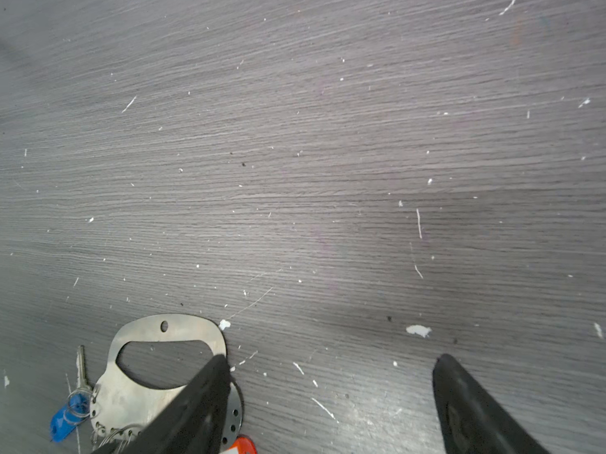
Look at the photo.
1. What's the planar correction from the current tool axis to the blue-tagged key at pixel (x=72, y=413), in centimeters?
21.7 centimeters to the left; 16.1 centimeters down
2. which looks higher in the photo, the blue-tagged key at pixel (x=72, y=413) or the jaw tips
The jaw tips
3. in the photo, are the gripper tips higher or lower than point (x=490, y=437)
Higher
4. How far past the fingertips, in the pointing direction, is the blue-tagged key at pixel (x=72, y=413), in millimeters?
Around 76 millimeters
